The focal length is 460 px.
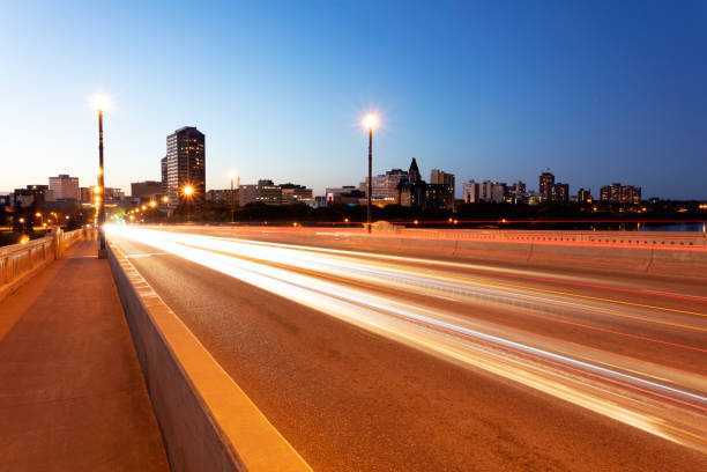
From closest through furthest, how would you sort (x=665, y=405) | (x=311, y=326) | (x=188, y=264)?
(x=665, y=405)
(x=311, y=326)
(x=188, y=264)

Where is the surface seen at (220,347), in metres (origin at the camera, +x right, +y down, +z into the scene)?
(-2.03, 1.70, 6.94)

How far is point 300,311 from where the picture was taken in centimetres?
938

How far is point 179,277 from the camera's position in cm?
1605

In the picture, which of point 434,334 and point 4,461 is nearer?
point 4,461

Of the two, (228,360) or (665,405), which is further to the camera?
(228,360)

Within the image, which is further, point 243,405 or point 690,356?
point 690,356

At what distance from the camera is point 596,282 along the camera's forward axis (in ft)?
42.9

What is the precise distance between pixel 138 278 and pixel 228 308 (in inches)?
88.7

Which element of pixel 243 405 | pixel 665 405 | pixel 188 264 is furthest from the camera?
pixel 188 264

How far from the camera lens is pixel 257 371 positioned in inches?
228

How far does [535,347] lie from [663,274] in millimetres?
11252

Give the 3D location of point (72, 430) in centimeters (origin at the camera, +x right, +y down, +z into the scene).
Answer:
(-277, 192, 448)

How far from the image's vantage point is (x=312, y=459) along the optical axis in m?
3.64

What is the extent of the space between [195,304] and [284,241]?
29468 mm

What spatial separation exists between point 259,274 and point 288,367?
33.5 ft

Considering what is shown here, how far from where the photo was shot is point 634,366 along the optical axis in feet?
18.8

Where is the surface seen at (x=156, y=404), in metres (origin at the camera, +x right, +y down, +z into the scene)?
(-1.96, 1.68, 4.54)

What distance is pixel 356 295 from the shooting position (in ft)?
36.5

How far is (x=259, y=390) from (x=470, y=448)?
246 cm

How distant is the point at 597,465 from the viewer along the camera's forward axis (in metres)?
3.49

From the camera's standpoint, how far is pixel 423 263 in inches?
741

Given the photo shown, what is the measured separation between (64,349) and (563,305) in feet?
30.5
